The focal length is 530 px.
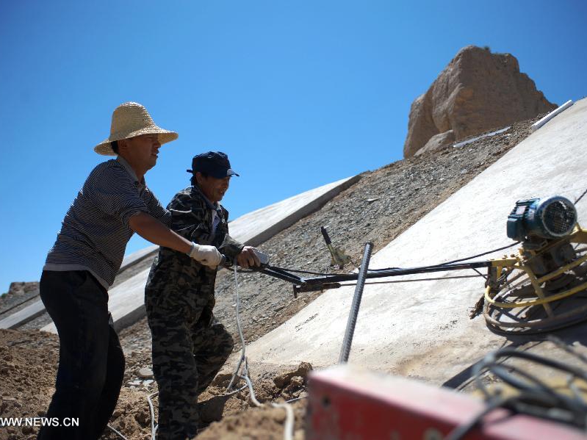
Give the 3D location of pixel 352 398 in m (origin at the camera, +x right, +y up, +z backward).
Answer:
(0.16, -0.50, -1.47)

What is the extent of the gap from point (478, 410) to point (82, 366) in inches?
93.6

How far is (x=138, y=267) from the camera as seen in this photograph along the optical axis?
12693 mm

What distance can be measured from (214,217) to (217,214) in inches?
3.3

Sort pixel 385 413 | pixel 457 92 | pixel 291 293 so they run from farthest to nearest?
pixel 457 92, pixel 291 293, pixel 385 413

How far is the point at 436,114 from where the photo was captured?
1771 centimetres

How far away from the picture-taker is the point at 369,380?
1.53 metres

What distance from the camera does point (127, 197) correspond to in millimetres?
3144

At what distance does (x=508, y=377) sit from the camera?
1484 millimetres

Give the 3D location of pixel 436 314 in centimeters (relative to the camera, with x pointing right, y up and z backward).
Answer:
(107, -71, -397)

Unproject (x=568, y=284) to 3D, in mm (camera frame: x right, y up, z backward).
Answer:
(1636, -385, -3144)

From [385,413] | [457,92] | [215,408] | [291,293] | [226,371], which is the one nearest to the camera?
[385,413]

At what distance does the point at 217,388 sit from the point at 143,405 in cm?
60

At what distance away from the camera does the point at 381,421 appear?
139 cm

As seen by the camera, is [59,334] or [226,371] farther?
[226,371]

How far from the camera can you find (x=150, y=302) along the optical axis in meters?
3.45

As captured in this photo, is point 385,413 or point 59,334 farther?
point 59,334

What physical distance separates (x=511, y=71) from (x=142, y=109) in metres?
16.3

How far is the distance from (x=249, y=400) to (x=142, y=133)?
194 centimetres

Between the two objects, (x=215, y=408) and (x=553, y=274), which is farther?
(x=215, y=408)

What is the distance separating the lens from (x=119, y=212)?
3.16 meters

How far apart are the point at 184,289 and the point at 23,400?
2.03 m

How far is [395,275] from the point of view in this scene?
3.32 meters
